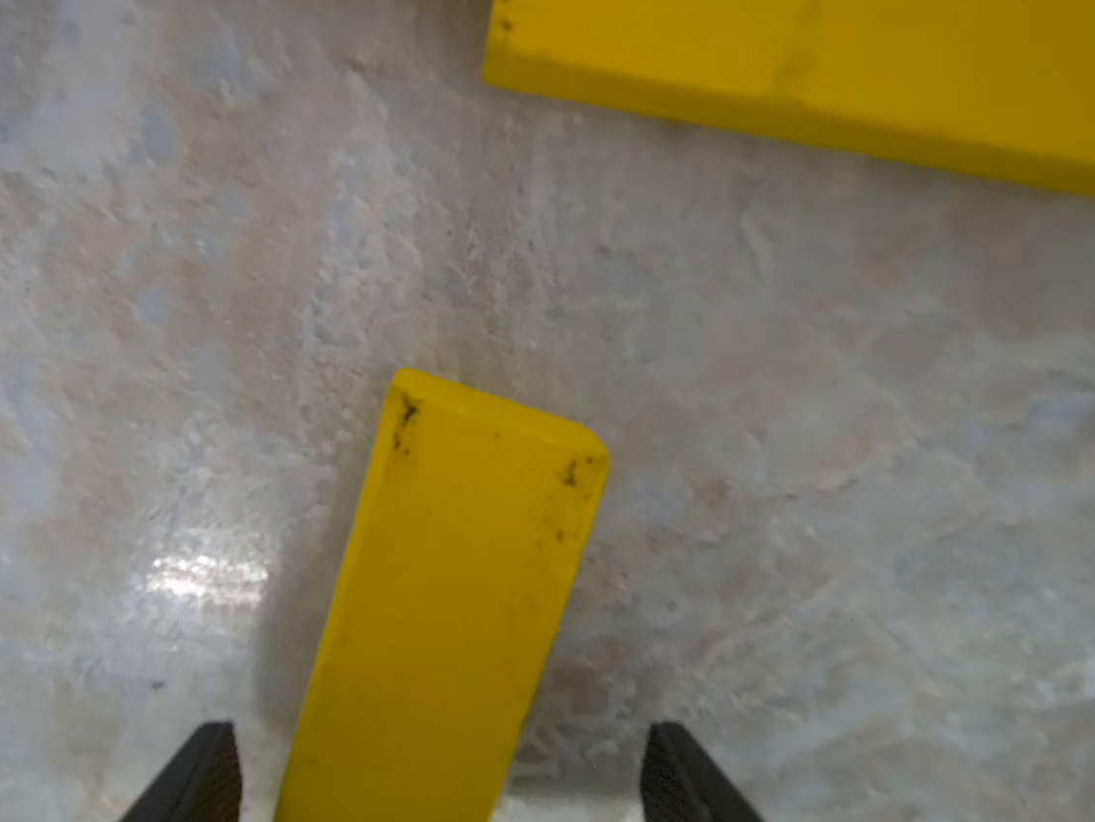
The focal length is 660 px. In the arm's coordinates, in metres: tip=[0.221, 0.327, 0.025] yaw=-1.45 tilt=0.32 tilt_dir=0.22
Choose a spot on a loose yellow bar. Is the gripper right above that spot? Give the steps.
Loose yellow bar: at (443, 608)
Where the gripper would land: (453, 758)
Error right in the image ≈ -0.002 m
Error up in the image ≈ 0.024 m
Image right, in the arm's axes = (cos(yaw), sin(yaw)) = (cos(-1.45), sin(-1.45)) = (0.121, -0.993)
Image up, in the arm's axes = (-sin(yaw), cos(yaw)) = (0.993, 0.121)
Move = error right × image right + error up × image up = -0.002 × (0.121, -0.993) + 0.024 × (0.993, 0.121) = (0.024, 0.005) m
New position = tip + move = (0.221, 0.327) + (0.024, 0.005) = (0.245, 0.332) m
Distance to move = √(0.024² + 0.005²) = 0.025 m
Lined up (within 0.02 m)? 0.025 ≥ 0.02, so no
